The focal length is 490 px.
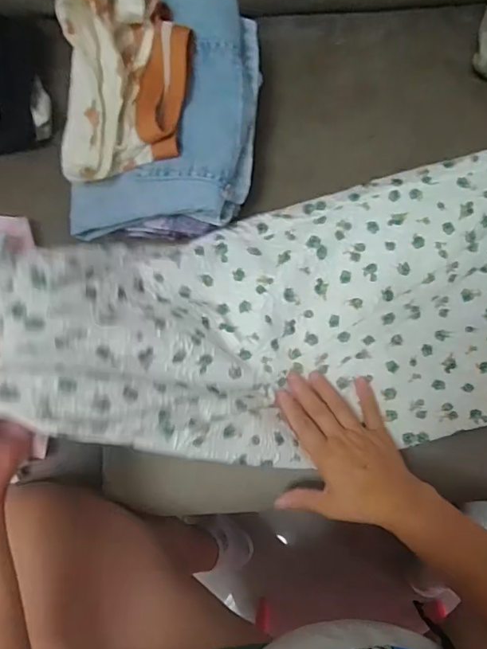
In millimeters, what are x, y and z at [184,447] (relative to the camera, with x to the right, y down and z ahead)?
(-44, 102, 376)

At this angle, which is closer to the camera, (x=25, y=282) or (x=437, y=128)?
(x=25, y=282)

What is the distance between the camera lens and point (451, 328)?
47.7cm

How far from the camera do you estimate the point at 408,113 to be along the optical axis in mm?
591

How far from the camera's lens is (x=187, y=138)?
0.506m

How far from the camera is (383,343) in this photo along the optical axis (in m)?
0.484

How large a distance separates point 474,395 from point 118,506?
0.381 m

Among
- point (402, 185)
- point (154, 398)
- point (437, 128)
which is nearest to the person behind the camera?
point (154, 398)

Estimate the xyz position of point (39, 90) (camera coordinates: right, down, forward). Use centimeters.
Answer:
(-21.5, -23.8, 64.8)

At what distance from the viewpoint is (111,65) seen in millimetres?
500

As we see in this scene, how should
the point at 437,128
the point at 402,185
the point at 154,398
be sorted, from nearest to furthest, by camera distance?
the point at 154,398
the point at 402,185
the point at 437,128

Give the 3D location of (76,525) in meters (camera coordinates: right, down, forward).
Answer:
(-0.157, 0.199, 0.457)

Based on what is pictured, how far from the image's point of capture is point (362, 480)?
0.400 metres

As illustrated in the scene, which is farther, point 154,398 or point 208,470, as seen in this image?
point 208,470

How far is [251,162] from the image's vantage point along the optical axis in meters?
0.532

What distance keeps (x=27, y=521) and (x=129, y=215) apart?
0.972ft

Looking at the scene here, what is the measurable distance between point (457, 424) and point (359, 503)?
0.129 meters

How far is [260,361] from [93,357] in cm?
16.4

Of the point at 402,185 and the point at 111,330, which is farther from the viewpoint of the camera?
the point at 402,185

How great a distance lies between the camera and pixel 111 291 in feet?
1.411

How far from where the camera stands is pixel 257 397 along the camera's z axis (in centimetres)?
45.4

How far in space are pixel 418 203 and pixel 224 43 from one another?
232 mm

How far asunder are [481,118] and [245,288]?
344 mm
